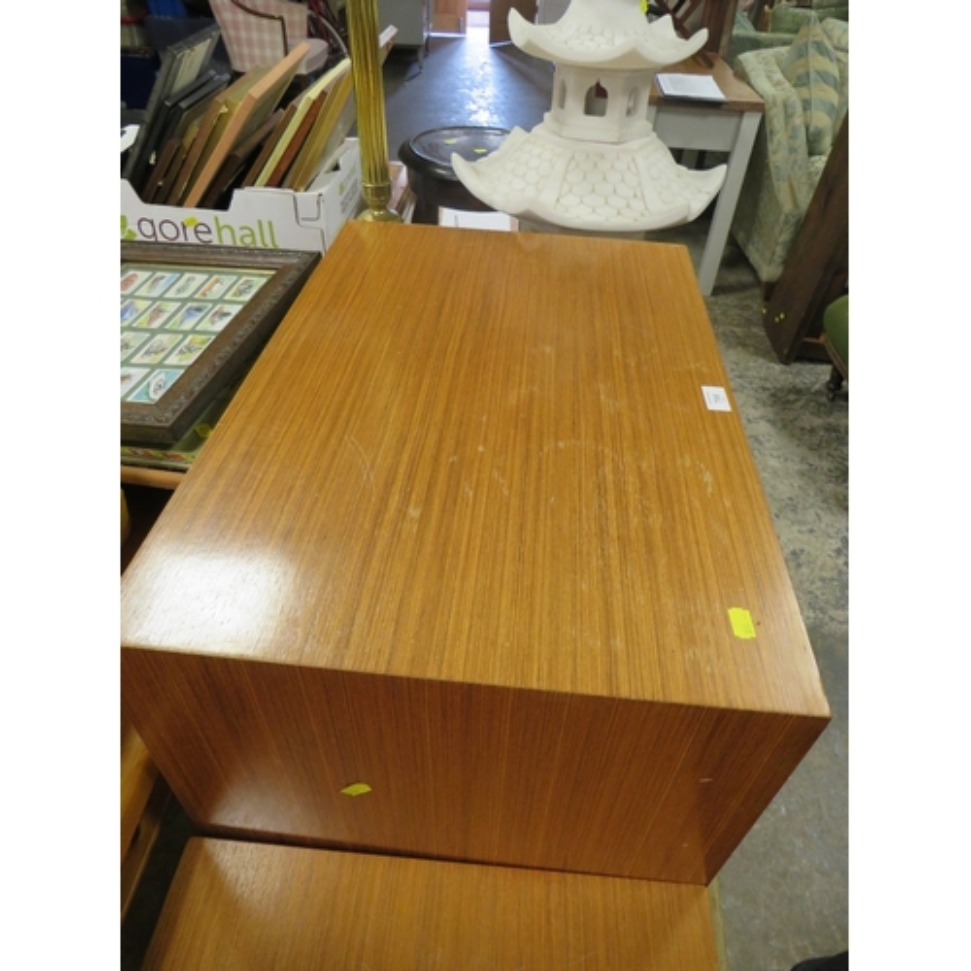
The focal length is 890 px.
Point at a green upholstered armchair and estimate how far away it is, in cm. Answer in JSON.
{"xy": [785, 150], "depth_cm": 249.9}
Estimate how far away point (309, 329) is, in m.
1.180
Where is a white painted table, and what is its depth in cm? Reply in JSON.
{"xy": [711, 136], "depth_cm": 250.4}
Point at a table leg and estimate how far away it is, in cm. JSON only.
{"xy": [727, 200], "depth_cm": 258.9}
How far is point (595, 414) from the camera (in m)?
1.088
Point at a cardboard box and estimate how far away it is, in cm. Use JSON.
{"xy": [257, 212], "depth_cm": 152.2}
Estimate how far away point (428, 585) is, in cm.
94.4
